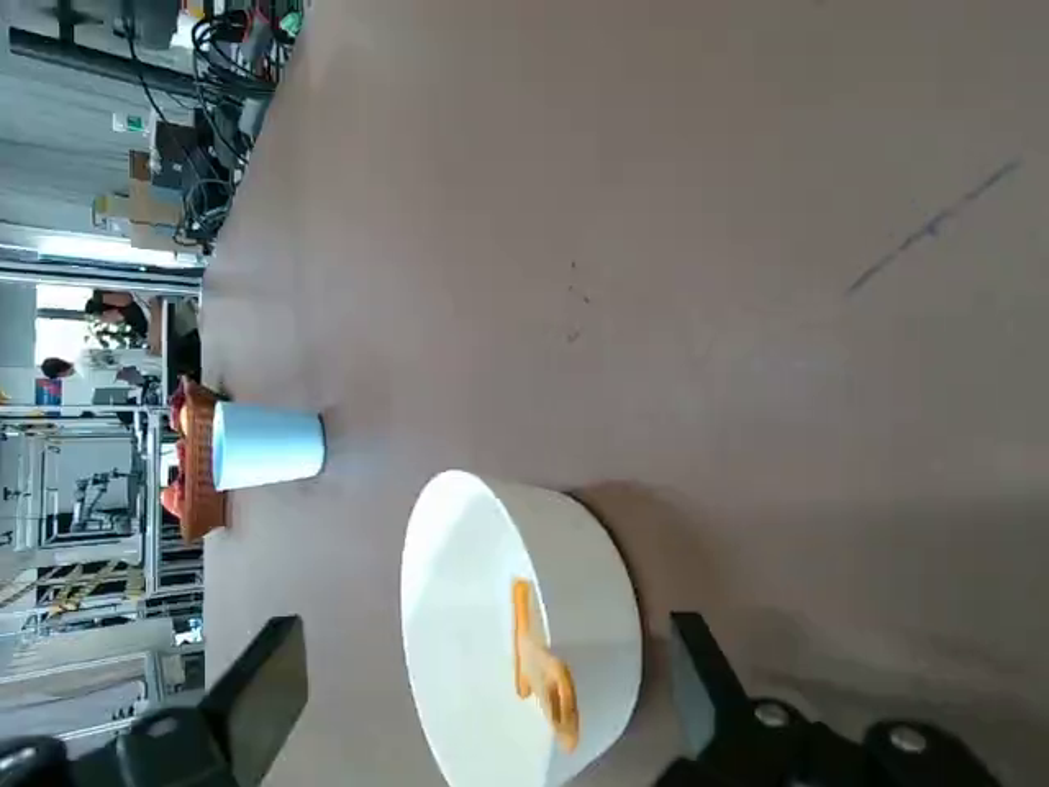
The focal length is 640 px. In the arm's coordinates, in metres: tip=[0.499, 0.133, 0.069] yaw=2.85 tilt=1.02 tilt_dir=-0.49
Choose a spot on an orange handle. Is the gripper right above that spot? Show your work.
Orange handle: pixel (541, 673)
Spot straight below the gripper: (701, 579)
Error right in the picture ≈ -0.024 m
Error up in the picture ≈ -0.026 m
Picture right, in the arm's axes = (cos(yaw), sin(yaw)) = (cos(2.85), sin(2.85)) = (-0.958, 0.287)
Picture up, in the arm's axes = (-sin(yaw), cos(yaw)) = (-0.287, -0.958)
Move = error right · picture right + error up · picture up = -0.024 · (-0.958, 0.287) + (-0.026) · (-0.287, -0.958) = (0.030, 0.018) m
Goal = tip + move = (0.499, 0.133) + (0.030, 0.018) = (0.529, 0.151) m
Distance to move = √(0.030² + 0.018²) = 0.035 m
Lined up (within 0.02 m)? 0.035 ≥ 0.02, so no
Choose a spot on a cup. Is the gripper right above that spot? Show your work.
Cup: pixel (259, 443)
Spot straight below the gripper: (701, 579)
Error right in the picture ≈ -0.418 m
Error up in the picture ≈ 0.037 m
Picture right, in the arm's axes = (cos(yaw), sin(yaw)) = (cos(2.85), sin(2.85)) = (-0.958, 0.287)
Picture up, in the arm's axes = (-sin(yaw), cos(yaw)) = (-0.287, -0.958)
Move = error right · picture right + error up · picture up = -0.418 · (-0.958, 0.287) + 0.037 · (-0.287, -0.958) = (0.390, -0.155) m
Goal = tip + move = (0.499, 0.133) + (0.390, -0.155) = (0.889, -0.022) m
Distance to move = √(0.390² + (-0.155)²) = 0.420 m
Lined up (within 0.02 m)? 0.420 ≥ 0.02, so no
